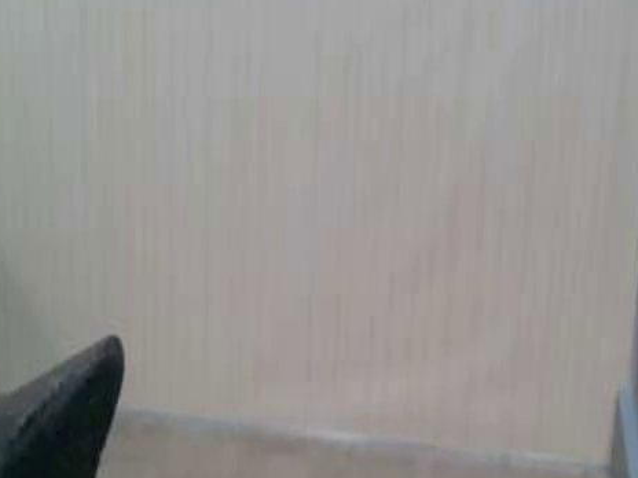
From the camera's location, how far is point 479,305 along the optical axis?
1.153 metres

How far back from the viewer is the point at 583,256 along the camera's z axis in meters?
1.113

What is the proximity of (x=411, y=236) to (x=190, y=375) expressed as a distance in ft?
1.508

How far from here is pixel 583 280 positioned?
111.7 cm

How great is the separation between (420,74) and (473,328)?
340 mm

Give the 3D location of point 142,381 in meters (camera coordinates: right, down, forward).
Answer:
(-0.337, 0.206, 1.278)

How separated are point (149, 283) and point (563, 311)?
0.744 m

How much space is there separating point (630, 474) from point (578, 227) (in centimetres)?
31.7

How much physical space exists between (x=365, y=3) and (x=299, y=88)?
0.497ft

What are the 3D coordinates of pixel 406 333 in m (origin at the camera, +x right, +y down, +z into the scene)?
(0.155, 0.127, 1.182)

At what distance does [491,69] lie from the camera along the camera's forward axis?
1100mm

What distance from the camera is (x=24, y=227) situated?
1276mm

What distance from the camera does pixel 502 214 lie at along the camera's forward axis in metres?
1.128

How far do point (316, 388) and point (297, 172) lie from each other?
0.976 ft

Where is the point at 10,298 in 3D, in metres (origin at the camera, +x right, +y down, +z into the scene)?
(-0.590, 0.088, 1.300)

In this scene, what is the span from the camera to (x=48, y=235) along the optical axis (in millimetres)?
1270

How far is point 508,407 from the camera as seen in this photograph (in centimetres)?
116.7

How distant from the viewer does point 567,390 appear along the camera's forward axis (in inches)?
45.09
